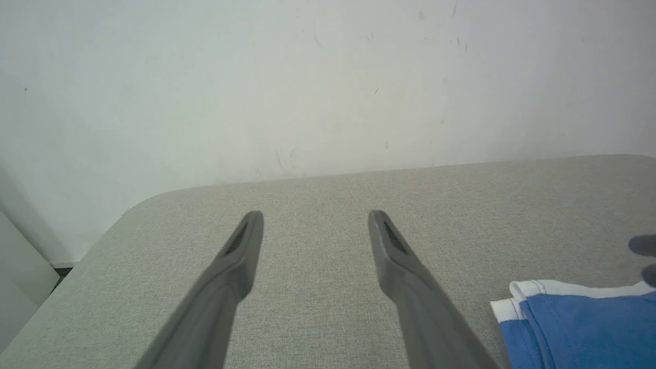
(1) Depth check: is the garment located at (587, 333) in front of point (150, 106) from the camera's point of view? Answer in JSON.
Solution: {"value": true}
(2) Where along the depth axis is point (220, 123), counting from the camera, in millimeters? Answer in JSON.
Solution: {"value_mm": 610}
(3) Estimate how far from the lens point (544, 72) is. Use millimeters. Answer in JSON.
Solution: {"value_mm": 567}
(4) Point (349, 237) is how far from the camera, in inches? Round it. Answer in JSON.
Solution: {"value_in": 14}
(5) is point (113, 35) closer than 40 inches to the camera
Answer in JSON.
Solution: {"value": true}
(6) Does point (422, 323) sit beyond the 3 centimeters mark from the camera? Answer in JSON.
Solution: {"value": true}
